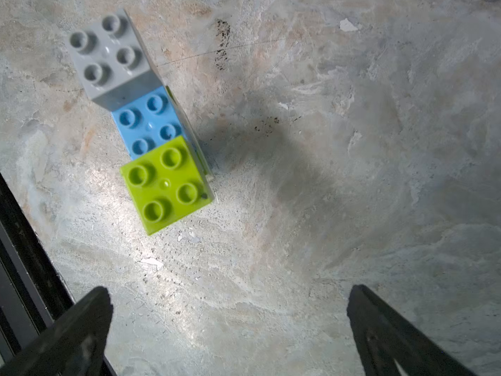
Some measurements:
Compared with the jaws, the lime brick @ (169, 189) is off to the left.
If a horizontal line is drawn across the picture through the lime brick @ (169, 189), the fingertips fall below it.
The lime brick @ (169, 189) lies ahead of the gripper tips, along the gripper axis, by 27 mm.
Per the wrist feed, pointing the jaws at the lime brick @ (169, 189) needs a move up.
